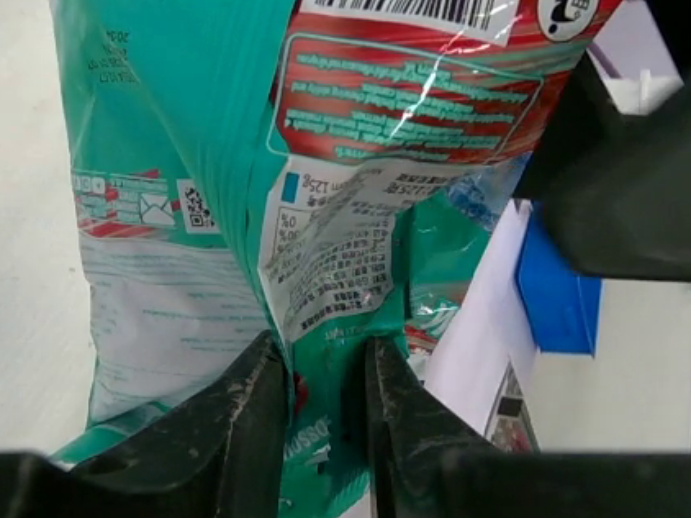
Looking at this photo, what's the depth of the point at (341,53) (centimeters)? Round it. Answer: roughly 11 centimeters
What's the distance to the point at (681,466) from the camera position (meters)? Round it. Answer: roughly 0.03 meters
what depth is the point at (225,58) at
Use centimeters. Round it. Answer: roughly 11 centimeters
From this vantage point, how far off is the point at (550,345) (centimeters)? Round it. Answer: roughly 100 centimeters
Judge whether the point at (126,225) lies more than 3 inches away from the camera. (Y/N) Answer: Y
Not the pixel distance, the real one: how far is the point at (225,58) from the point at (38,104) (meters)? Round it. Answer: roughly 0.22 meters
